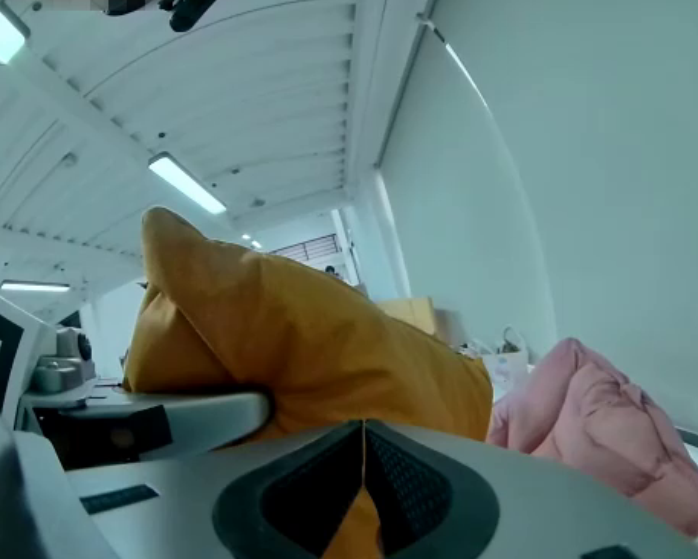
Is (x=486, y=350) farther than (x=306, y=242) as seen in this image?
No

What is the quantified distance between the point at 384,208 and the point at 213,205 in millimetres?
1898

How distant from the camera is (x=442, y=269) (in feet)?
5.584

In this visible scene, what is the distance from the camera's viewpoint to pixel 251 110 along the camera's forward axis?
67.24 inches

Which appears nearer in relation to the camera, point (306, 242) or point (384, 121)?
point (384, 121)

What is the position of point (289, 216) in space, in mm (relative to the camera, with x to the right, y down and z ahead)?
(-913, -977, 3497)

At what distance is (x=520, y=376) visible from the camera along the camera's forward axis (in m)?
0.973

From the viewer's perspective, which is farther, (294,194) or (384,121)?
(294,194)

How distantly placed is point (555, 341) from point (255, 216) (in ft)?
12.438

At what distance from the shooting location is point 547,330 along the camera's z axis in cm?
82.5

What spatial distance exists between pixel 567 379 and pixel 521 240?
691 millimetres

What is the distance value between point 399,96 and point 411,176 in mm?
649

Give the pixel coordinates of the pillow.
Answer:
(295, 341)

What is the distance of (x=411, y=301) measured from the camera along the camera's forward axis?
6.590 ft

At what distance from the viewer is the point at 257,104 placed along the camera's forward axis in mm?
1668

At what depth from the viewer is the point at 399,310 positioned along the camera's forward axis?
2.399 metres

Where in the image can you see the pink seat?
[602, 426]

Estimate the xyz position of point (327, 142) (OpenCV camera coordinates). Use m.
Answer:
(-0.257, -1.546, 2.460)

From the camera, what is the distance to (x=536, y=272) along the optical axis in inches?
32.96
